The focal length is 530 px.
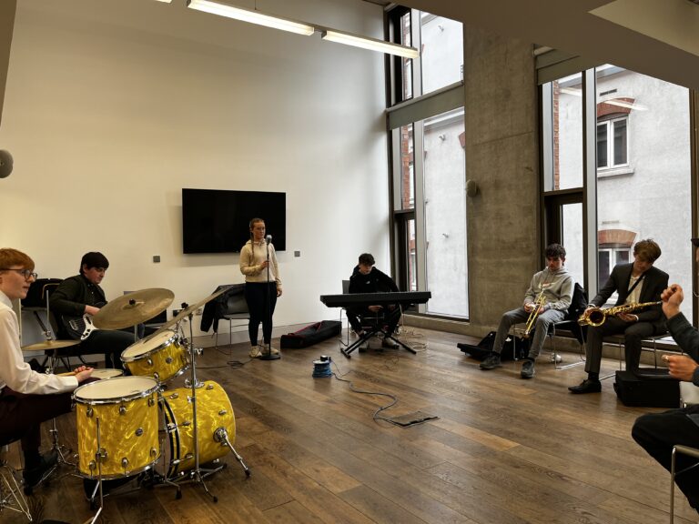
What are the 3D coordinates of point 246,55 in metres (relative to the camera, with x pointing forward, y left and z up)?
(7.36, 1.44, 2.87)

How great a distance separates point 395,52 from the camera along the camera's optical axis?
6902 mm

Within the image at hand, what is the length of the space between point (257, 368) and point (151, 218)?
2.47 meters

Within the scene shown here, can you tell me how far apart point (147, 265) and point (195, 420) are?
4.25m

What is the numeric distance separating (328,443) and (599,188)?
4.31 m

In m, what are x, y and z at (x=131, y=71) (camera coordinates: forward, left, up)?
(6.53, 2.70, 2.36)

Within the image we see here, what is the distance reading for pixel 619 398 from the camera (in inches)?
165

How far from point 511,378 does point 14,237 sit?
5422 mm

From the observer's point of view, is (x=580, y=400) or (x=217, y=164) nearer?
(x=580, y=400)

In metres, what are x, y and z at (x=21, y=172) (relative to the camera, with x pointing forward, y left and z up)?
(5.84, 3.63, 0.99)

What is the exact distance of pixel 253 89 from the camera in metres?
7.43

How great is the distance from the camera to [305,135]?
7.89 metres

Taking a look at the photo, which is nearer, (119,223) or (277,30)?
(119,223)

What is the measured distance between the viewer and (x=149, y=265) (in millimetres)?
6609

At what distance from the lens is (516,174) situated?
6.54 m

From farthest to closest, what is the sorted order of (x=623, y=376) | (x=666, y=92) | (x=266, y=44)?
1. (x=266, y=44)
2. (x=666, y=92)
3. (x=623, y=376)

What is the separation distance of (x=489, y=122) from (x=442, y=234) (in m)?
1.89

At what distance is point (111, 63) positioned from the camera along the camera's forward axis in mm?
6402

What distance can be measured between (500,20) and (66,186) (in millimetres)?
5227

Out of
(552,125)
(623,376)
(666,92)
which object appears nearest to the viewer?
(623,376)

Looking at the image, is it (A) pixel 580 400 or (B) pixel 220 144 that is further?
(B) pixel 220 144

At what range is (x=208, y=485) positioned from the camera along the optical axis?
113 inches

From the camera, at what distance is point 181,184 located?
6844mm
